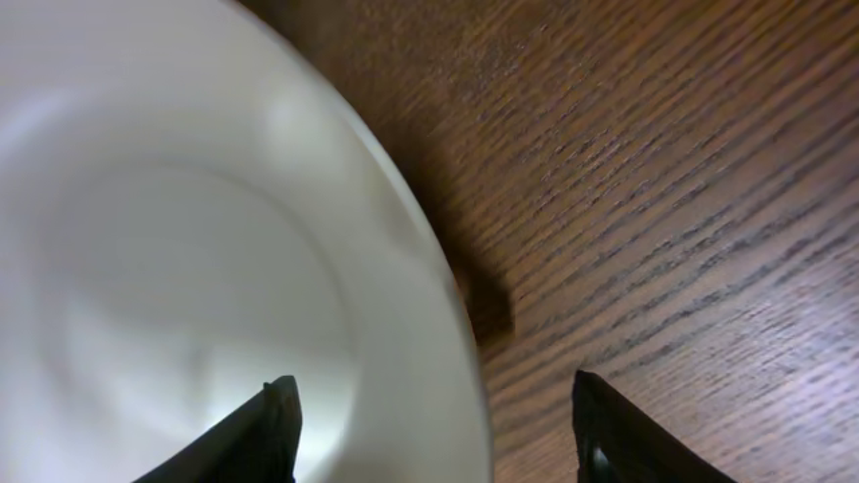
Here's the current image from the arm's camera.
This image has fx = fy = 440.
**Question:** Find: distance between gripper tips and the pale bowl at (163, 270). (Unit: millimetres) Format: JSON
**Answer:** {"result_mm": 93}

